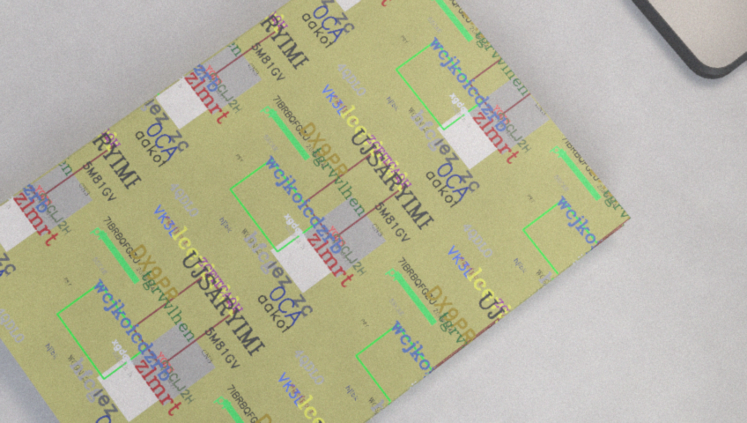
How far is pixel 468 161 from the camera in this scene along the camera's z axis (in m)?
0.481

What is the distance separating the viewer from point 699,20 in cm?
49.8

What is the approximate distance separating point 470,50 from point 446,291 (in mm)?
84

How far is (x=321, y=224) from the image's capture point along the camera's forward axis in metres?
0.475

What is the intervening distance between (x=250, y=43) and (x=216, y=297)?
0.088 meters

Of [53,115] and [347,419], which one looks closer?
[347,419]

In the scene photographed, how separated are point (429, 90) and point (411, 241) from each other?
0.053 metres

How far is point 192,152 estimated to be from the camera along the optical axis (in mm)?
480

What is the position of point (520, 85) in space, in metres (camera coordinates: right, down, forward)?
(0.050, -0.043, 0.487)

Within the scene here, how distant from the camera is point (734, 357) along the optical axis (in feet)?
1.579

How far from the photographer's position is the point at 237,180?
1.568 feet

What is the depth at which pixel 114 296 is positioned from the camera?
46.9 cm

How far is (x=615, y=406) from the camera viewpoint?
477 millimetres

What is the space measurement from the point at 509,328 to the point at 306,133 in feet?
0.311

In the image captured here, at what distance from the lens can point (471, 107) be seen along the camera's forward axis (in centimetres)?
48.5

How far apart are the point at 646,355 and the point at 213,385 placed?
145 millimetres

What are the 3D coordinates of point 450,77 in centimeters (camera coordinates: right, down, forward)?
(2.6, -4.6, 48.7)

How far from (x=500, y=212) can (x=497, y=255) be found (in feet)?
0.047

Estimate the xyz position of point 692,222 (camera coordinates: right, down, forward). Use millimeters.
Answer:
(110, 4, 491)
